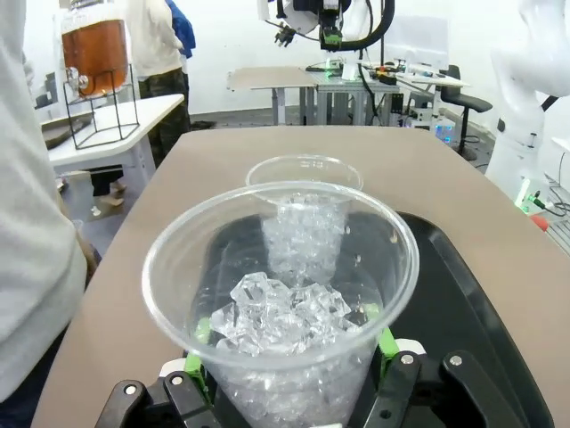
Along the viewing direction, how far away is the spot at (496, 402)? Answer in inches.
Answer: 2.8 in
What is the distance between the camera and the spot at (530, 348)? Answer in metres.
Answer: 0.215 m
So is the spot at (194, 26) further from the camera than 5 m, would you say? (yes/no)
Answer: no
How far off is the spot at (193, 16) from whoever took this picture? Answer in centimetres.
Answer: 292.9 cm
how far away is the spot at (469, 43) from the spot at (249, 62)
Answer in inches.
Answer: 99.0 in
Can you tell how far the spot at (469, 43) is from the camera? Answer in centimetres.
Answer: 279.2 cm
